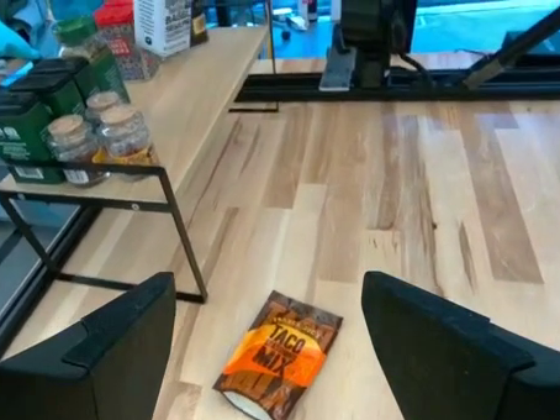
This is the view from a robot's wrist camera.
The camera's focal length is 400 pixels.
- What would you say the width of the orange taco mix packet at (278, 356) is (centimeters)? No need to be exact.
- around 8 centimeters
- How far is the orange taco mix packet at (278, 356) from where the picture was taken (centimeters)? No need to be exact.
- around 37 centimeters
